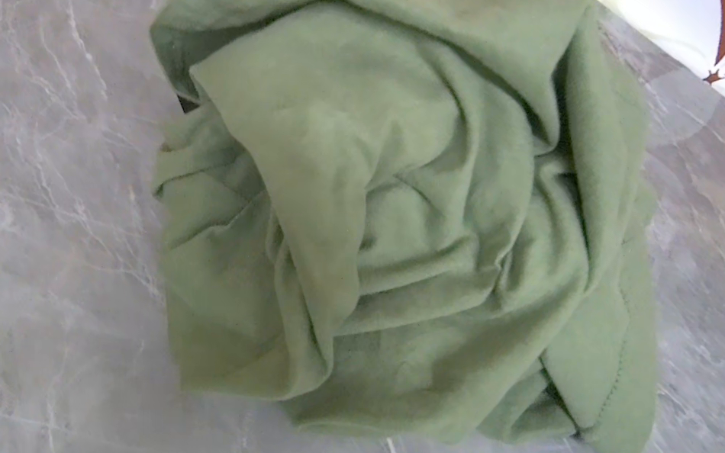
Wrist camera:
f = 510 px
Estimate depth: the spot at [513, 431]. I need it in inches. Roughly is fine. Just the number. 10
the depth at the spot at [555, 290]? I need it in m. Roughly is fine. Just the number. 0.20
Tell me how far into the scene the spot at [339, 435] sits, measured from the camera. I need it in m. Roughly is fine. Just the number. 0.22
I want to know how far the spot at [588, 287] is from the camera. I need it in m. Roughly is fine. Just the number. 0.21
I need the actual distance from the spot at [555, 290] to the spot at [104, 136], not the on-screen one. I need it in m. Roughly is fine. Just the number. 0.20
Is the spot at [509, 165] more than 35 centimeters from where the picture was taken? no
